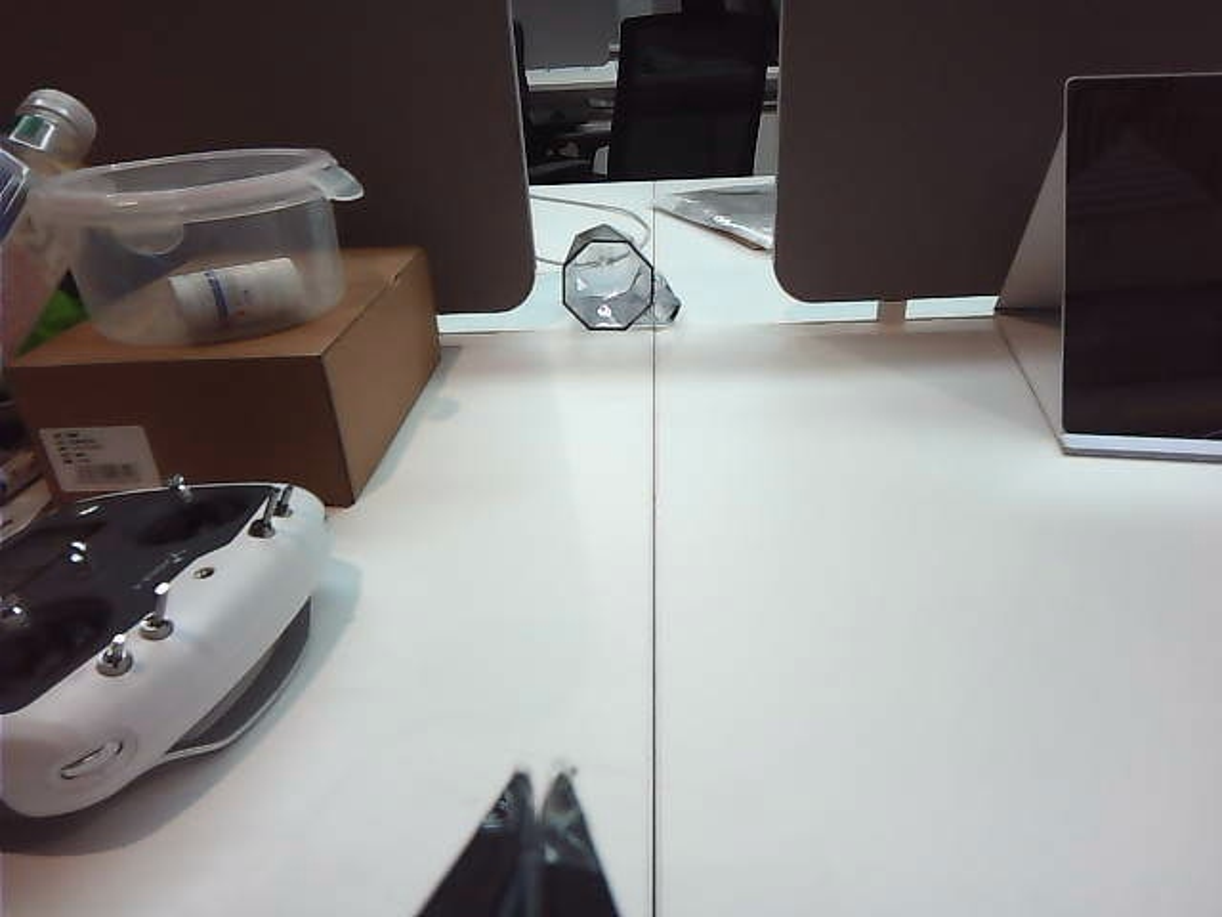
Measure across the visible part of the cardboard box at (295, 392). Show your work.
Physical size ≈ 26.6 cm
Edges: (50, 461), (438, 353)
Size in pixels = √((438 − 50)² + (461 − 353)²) = 403 px
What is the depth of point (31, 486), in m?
0.498
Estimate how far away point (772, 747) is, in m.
0.316
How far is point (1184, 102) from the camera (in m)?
0.525
